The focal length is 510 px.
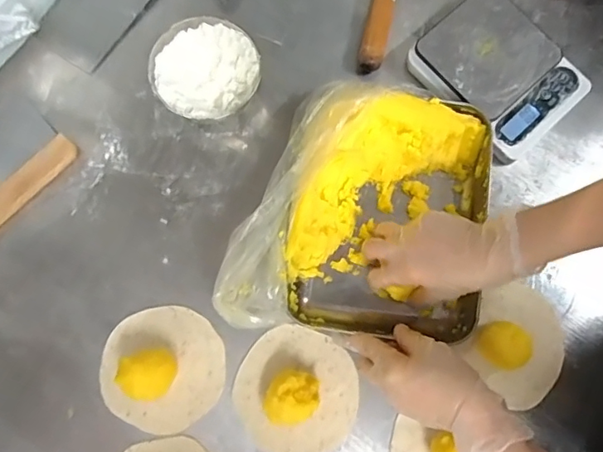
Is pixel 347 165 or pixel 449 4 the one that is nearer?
pixel 347 165

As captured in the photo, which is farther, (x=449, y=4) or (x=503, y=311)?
(x=449, y=4)

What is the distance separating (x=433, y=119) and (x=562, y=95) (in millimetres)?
163

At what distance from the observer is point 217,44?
570 mm

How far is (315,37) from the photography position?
62.3cm

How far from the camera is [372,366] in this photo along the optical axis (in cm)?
46.5

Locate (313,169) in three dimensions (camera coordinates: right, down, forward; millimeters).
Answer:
(13, -55, 498)

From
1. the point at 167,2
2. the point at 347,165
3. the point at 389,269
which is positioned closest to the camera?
the point at 389,269

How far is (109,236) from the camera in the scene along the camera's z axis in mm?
569

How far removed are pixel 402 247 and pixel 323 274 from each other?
4.09 inches

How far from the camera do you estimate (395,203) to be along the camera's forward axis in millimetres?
559

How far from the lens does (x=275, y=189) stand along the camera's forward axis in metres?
0.51

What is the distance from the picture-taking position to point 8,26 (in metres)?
0.57

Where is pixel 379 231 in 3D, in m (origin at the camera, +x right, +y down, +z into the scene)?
(0.079, 0.006, 0.512)

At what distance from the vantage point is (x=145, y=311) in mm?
553

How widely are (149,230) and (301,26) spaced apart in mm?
302

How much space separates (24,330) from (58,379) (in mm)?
64

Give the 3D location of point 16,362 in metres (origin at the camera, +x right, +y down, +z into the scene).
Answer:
(-0.297, 0.143, 0.552)

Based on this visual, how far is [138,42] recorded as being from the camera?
0.60 m

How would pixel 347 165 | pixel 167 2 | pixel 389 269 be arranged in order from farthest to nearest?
pixel 167 2, pixel 347 165, pixel 389 269

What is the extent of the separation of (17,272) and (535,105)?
1.948 ft

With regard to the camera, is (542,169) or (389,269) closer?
(389,269)

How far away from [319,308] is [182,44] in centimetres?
32.2
